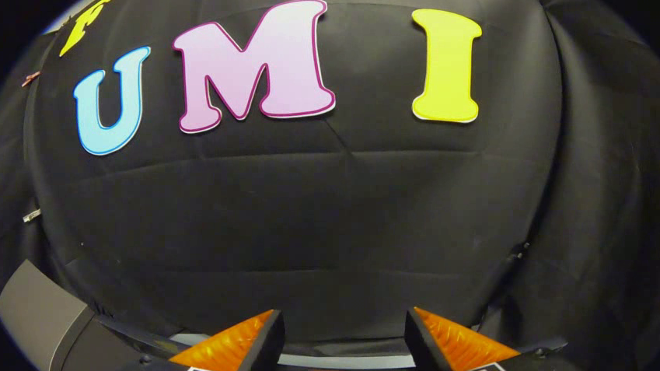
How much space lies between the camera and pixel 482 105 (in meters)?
0.536

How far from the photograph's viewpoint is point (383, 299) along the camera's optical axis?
747 millimetres

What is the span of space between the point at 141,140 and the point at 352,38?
633 mm

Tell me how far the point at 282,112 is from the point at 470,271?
2.585 feet

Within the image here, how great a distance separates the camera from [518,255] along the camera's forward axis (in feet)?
2.157

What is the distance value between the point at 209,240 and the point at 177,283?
29.8 cm

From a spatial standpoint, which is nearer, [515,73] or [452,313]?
[515,73]

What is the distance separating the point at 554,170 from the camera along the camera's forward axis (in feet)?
1.781

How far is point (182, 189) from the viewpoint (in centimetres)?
62.5

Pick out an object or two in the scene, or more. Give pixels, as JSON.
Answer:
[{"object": "grey slab", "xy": [40, 313]}, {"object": "darker block", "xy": [82, 359]}]

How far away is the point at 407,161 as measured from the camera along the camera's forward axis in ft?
1.951

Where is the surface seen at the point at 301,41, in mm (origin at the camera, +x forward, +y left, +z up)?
(492, 70, 379)

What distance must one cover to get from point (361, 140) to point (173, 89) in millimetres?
516

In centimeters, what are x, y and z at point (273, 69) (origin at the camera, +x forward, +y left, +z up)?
(51.8, 13.1, 30.6)

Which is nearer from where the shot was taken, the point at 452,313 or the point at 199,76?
the point at 199,76

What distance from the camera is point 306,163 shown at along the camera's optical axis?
0.601 meters

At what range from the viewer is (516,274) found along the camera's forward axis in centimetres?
65.2
